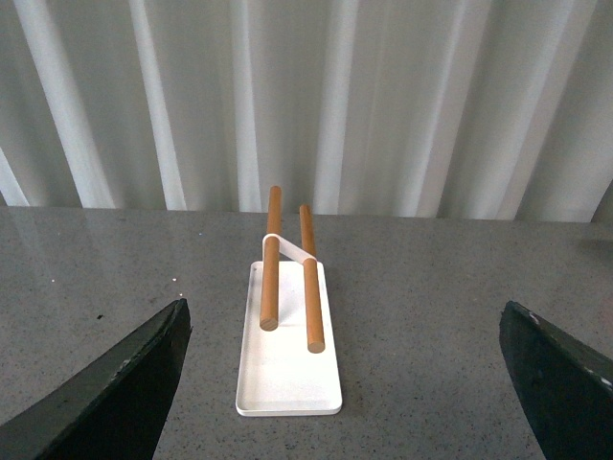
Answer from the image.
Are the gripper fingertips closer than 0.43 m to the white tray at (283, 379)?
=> Yes.
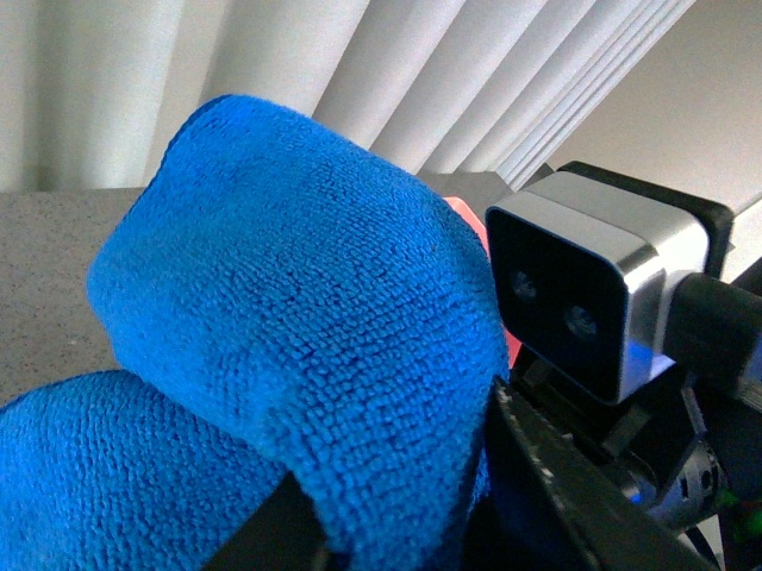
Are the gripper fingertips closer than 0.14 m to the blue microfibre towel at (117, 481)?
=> Yes.
